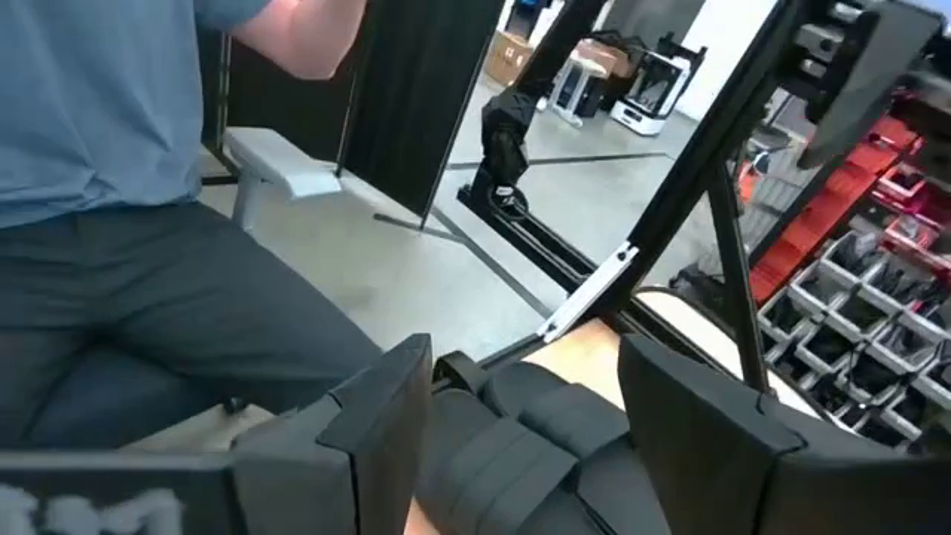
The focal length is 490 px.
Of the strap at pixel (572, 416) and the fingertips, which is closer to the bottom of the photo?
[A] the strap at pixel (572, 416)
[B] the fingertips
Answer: [A]
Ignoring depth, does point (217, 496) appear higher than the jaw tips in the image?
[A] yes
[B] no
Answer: [B]
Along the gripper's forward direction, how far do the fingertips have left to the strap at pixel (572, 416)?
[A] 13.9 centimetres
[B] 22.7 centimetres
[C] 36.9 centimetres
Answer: [B]
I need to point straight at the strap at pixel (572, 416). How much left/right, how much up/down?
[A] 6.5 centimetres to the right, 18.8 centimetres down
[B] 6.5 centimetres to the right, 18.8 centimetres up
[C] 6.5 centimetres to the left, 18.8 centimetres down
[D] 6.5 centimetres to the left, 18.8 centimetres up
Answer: [A]
